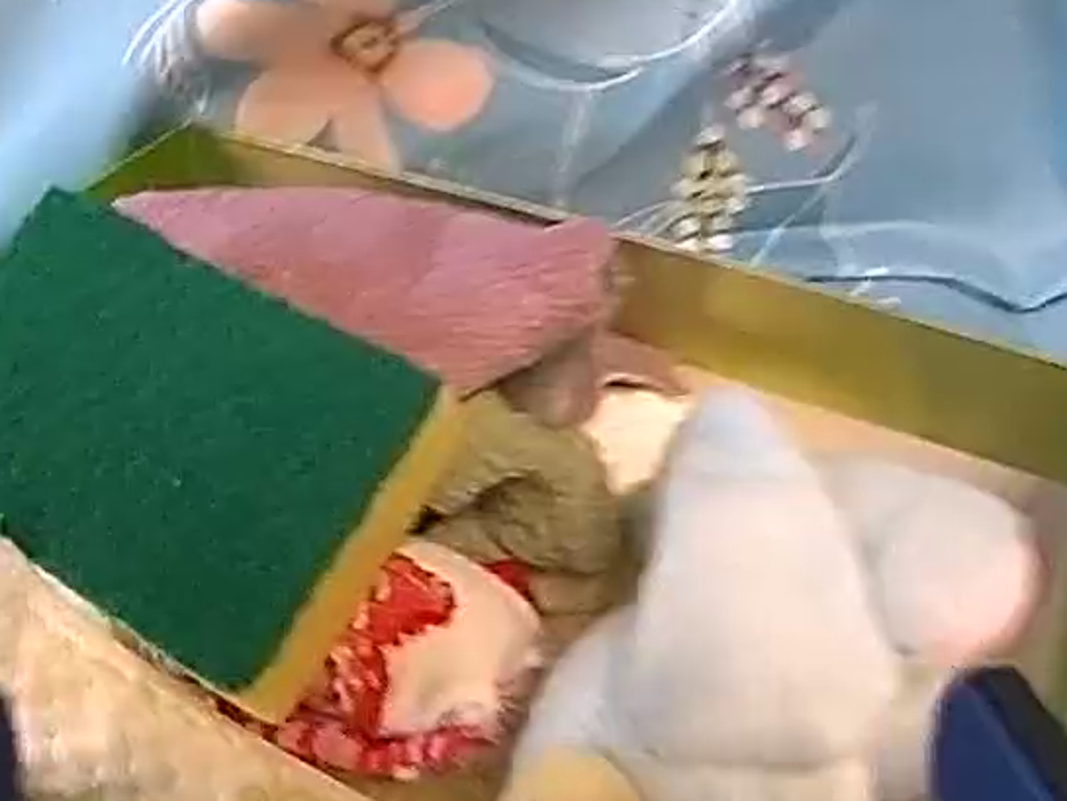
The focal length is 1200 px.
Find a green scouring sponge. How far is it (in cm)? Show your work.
Pixel: (214, 461)
Endpoints: (70, 588), (264, 293)
Span in the image = √((264 − 70)² + (588 − 293)²) = 353 px
Real span ≈ 5.9 cm
Distance from the camera = focal length × real span / span in the image = 1200 × 5.9 / 353 = 20.1 cm
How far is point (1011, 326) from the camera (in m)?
0.41
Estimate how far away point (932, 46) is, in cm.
38.0
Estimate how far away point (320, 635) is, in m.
0.18
